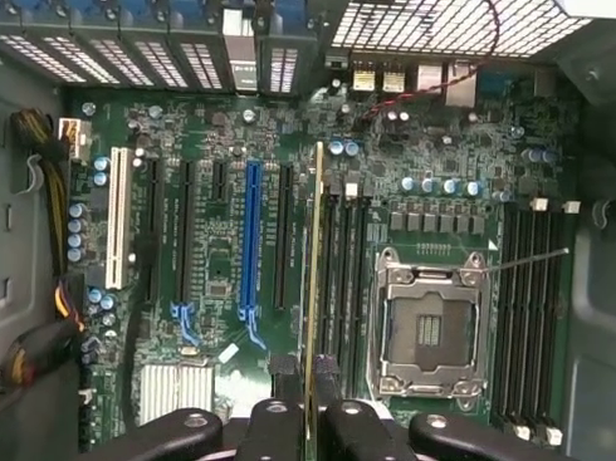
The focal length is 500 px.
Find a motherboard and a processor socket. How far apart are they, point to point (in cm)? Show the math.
Motherboard: at (245, 229), depth ~ 30.4 cm
Processor socket: at (428, 346), depth ~ 31.7 cm
Difference in the image plane ~ 13.8 cm
Depth difference = 31.7 - 30.4 = 1.3 cm
Total distance = sqrt(difference in the image plane**2 + depth difference**2) = sqrt(13.8**2 + 1.3**2) = 13.9 cm
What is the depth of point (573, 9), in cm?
18.0
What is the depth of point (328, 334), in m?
0.315
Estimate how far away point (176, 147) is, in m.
0.314
